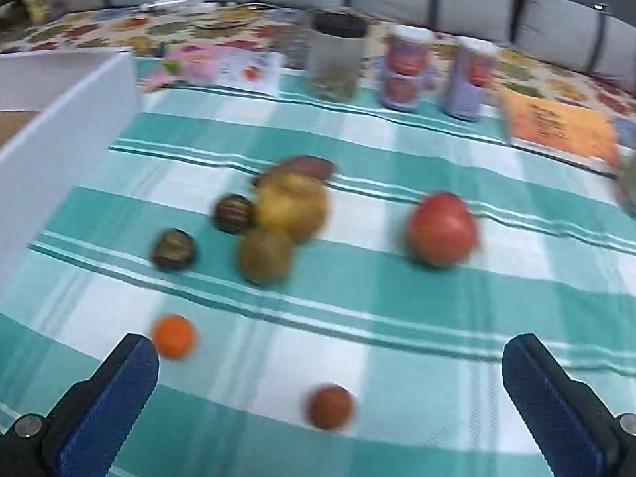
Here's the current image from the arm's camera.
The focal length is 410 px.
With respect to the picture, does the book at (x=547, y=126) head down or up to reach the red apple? down
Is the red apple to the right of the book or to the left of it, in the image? left
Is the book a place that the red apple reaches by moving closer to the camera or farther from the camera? farther
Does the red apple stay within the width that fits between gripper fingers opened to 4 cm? nope
